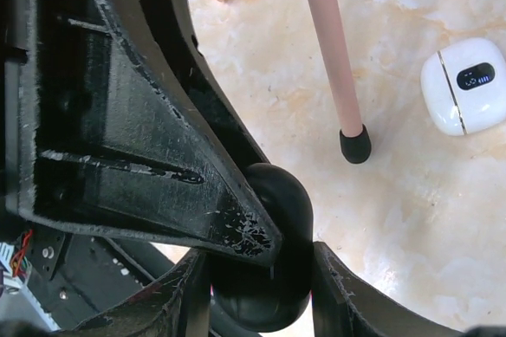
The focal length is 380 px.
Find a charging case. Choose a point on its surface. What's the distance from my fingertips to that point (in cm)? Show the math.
Where the fingertips would meet: pixel (264, 249), depth ≈ 14.9 cm
Charging case: pixel (467, 86), depth ≈ 20.9 cm
Ahead = object depth - fingertip depth = 20.9 - 14.9 = 6.0 cm
Right of the fingertips ≈ 11.2 cm
Down from the fingertips ≈ -8.3 cm
Distance = sqrt(ahead^2 + right^2 + down^2) = sqrt(6.0^2 + 11.2^2 + (-8.3)^2) = 15.2 cm
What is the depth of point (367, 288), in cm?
9.8
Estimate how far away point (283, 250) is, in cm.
13.0
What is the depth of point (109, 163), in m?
0.118
